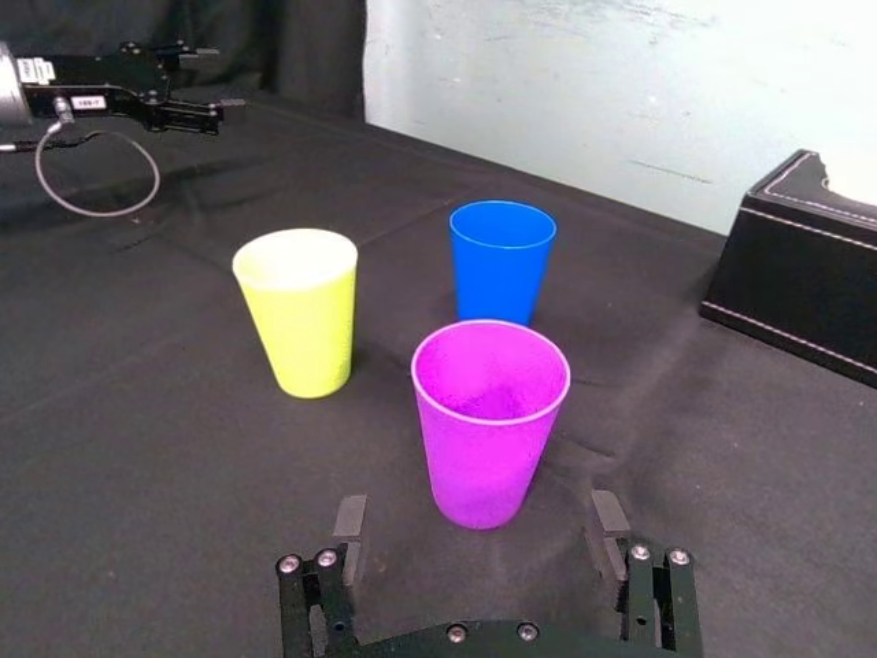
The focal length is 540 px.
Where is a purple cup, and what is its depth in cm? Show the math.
Pixel: (491, 380)
Edge pixels: (437, 504), (511, 323)
Size in the image = √((511 − 437)² + (504 − 323)²) = 196 px
Actual size ≈ 9.0 cm
Depth = focal length × actual size / size in the image = 540 × 9.0 / 196 = 24.8 cm
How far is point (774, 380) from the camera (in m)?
0.342
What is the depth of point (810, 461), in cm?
28.9
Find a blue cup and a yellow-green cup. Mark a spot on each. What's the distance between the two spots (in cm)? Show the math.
Blue cup: at (518, 250), depth ≈ 29.9 cm
Yellow-green cup: at (296, 273), depth ≈ 31.3 cm
Gap across the image ≈ 12.7 cm
Depth gap = 31.3 − 29.9 = 1.4 cm
Total distance = √(gap across the image² + depth gap²) = √(12.7² + 1.4²) = 12.8 cm
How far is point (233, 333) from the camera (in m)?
0.363
